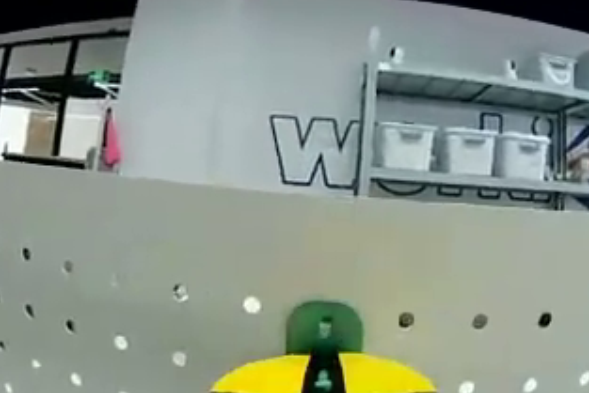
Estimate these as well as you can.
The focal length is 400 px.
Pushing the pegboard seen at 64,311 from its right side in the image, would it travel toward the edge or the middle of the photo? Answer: the edge
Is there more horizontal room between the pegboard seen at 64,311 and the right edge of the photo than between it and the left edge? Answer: yes
